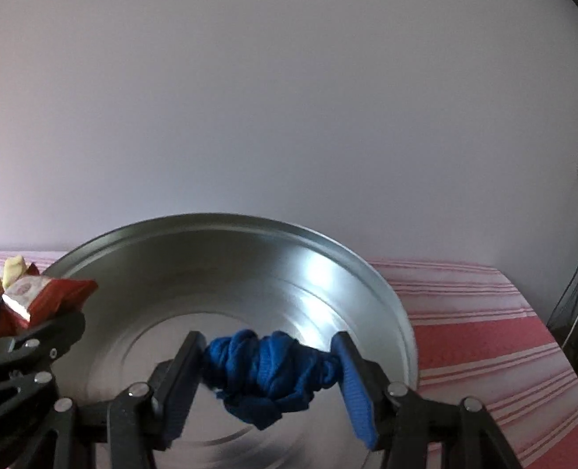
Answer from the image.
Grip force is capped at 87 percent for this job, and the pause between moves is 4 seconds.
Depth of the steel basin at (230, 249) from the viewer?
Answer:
8.5 in
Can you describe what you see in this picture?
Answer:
My black gripper is holding a bunched blue cloth over a shiny metal basin on a striped tablecloth, with a plain pale wall behind.
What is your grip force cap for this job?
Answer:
87 percent
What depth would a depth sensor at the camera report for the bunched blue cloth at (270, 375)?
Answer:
3.3 in
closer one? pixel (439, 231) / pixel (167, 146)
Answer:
Pixel (167, 146)
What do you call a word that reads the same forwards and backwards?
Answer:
A word that reads the same both ways is called a palindrome.
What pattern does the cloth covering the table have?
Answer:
Red and white stripes
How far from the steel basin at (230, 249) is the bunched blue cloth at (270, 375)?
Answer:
5.6 in
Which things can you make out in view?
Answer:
I can see a metal basin, a blue cloth, a striped tablecloth, a red packet at the left, a pale wall and black gripper parts.
